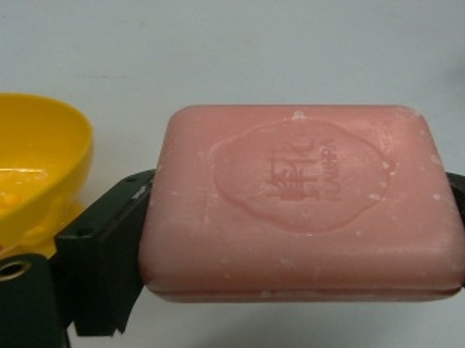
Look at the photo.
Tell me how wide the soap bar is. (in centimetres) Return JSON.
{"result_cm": 4.5}
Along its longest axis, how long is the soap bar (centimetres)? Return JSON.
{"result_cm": 6.7}
